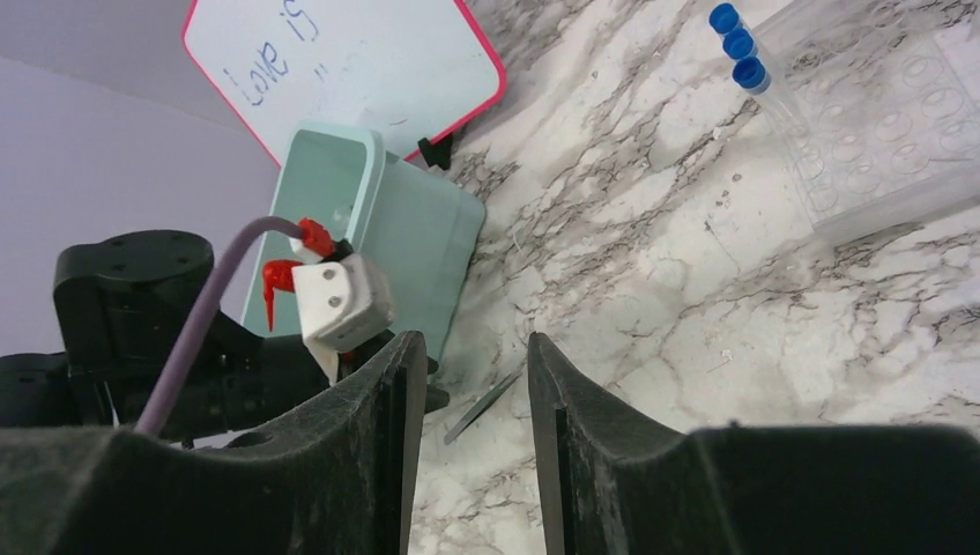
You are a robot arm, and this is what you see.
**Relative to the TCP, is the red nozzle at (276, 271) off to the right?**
No

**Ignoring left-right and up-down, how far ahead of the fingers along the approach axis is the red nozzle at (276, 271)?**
Approx. 10.0 inches

